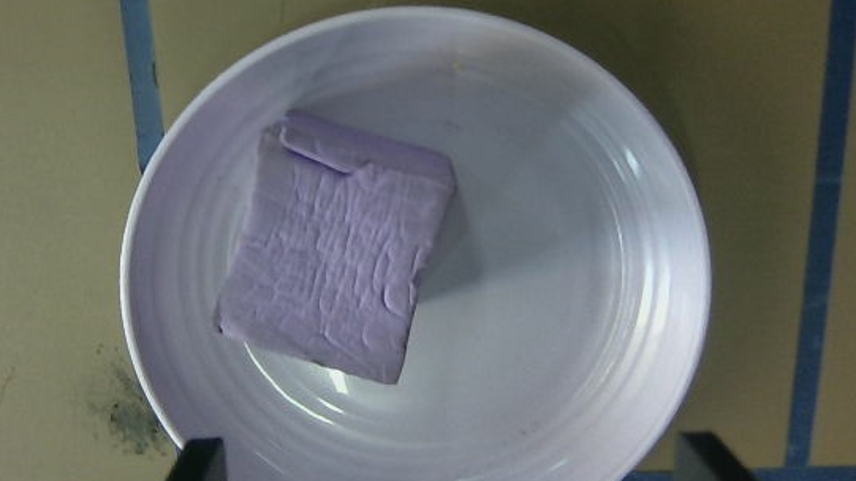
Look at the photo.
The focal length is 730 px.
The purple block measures 55 millimeters across.
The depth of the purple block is 221 millimeters.
